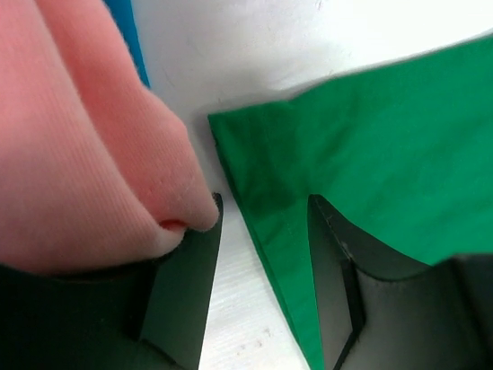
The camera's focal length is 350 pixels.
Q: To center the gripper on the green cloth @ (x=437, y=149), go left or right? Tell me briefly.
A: Right, I think.
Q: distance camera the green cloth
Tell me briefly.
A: Somewhere near 6.6 in.
